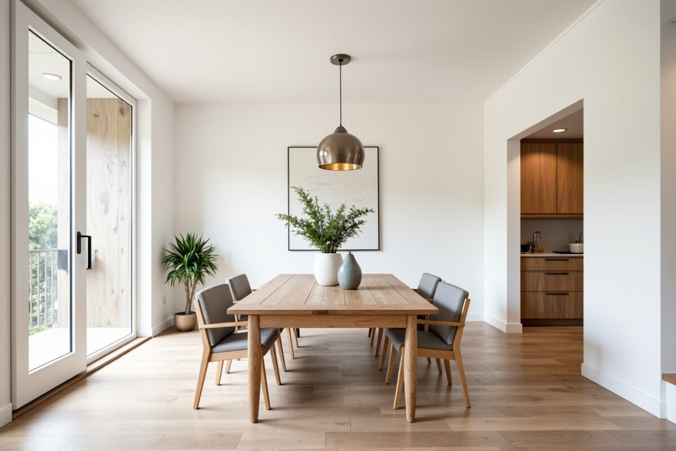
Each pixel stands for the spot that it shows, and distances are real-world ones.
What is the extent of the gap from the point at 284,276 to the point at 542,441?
2.57m

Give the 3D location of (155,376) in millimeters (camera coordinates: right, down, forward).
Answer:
(-1489, 1228, 3193)

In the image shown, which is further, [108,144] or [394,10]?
[108,144]

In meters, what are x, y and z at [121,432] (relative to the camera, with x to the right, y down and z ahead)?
(-1.25, 1.20, 2.27)

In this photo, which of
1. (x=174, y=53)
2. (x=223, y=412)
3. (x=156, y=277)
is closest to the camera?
(x=223, y=412)

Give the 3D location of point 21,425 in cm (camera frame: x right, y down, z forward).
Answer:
(-190, 120, 235)

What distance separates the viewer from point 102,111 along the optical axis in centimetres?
423

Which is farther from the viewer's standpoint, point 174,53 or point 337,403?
point 174,53

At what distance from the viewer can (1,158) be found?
7.79 ft

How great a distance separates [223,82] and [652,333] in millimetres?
4522

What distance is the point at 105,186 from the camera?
425 cm

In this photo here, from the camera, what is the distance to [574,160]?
17.5 ft

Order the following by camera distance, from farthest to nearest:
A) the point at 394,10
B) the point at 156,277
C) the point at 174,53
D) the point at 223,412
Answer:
1. the point at 156,277
2. the point at 174,53
3. the point at 394,10
4. the point at 223,412

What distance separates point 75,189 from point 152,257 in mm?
1497

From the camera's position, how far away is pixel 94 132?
423cm

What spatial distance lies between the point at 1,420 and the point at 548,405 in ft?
11.2

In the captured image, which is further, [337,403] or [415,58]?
[415,58]

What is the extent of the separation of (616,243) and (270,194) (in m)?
3.82

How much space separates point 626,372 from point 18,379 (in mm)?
4028

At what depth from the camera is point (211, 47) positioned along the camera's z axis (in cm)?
366

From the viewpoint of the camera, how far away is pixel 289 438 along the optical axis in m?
2.19

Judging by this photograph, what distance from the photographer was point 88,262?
3.28 metres

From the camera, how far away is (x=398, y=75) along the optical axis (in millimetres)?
4332
